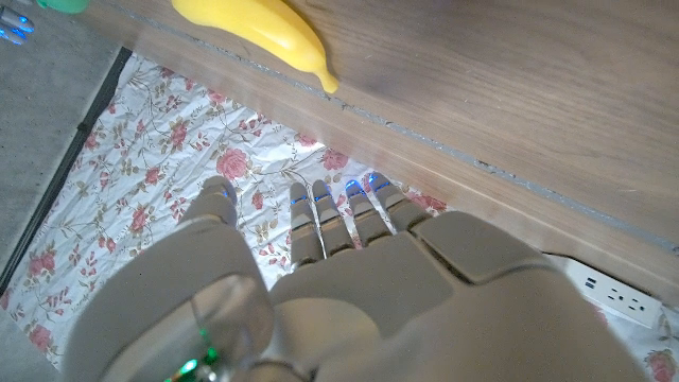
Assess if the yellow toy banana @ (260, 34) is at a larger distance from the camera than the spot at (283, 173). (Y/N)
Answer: N
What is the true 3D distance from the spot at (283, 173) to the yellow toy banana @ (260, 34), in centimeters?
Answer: 41.9 cm
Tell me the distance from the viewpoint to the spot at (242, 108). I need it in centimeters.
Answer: 63.2 cm
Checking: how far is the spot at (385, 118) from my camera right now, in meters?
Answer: 0.275 m
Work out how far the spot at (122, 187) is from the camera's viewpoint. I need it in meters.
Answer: 0.682 m
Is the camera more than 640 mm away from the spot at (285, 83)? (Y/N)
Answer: N
